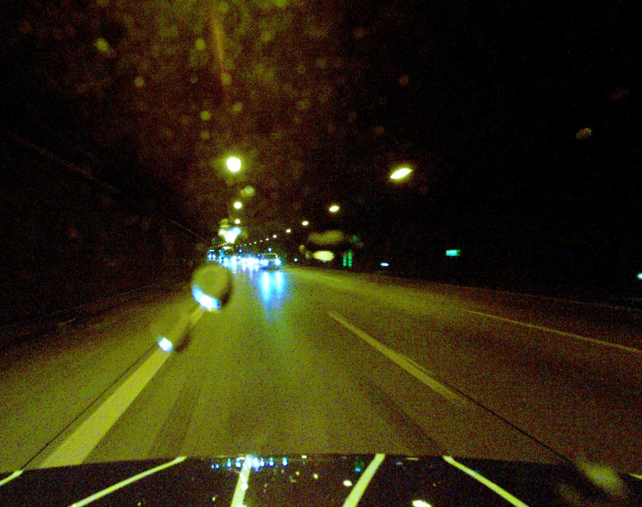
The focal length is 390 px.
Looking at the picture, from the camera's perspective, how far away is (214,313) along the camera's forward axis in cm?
1138

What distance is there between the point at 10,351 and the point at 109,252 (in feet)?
25.0

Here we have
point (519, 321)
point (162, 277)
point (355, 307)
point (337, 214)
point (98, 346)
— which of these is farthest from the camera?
point (337, 214)

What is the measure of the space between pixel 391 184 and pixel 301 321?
10561 millimetres

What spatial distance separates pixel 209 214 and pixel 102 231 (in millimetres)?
18006

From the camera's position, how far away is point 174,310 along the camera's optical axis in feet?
39.3

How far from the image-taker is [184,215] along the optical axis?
26516 millimetres

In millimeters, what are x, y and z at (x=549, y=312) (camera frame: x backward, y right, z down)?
(-11276, 5836, 1549)

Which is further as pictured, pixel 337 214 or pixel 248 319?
pixel 337 214

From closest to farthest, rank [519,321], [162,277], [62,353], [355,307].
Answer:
[62,353] < [519,321] < [355,307] < [162,277]

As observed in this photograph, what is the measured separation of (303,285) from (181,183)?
8665 millimetres

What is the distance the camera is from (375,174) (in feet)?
53.7

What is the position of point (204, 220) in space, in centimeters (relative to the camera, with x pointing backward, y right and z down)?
(-3617, -1129, -320)

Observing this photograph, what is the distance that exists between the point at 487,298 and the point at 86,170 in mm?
14163

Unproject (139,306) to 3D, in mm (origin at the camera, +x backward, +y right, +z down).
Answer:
(-13064, -6530, 1932)

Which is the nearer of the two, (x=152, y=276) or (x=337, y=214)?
(x=152, y=276)

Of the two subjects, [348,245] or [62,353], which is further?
[348,245]

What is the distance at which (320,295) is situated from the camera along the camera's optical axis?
1610 centimetres

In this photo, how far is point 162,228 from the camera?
73.1 feet

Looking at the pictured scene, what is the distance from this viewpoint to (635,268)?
12609mm

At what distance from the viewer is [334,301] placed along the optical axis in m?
14.2

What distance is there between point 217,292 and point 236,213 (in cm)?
1301

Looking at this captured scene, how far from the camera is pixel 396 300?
14.4m
